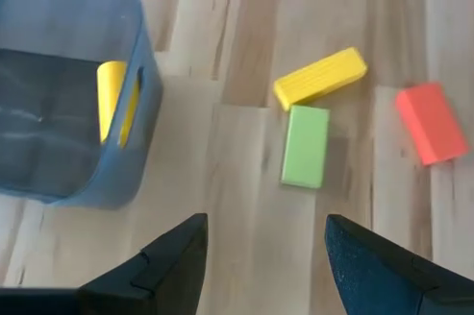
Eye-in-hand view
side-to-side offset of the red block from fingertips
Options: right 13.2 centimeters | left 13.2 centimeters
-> right 13.2 centimeters
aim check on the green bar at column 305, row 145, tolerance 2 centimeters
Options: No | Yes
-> No
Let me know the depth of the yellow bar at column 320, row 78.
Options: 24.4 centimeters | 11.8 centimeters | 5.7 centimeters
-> 24.4 centimeters
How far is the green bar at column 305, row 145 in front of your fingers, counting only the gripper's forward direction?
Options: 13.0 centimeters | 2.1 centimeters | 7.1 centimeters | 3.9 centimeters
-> 13.0 centimeters
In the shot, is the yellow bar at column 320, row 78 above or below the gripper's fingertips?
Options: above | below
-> above
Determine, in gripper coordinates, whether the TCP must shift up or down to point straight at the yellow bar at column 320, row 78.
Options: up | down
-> up
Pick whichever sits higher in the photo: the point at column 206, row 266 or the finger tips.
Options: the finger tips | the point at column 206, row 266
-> the finger tips
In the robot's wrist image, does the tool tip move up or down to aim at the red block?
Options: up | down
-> up
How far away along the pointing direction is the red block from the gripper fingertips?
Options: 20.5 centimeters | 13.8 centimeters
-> 13.8 centimeters
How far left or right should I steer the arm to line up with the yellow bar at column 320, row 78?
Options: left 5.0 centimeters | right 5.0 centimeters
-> right 5.0 centimeters
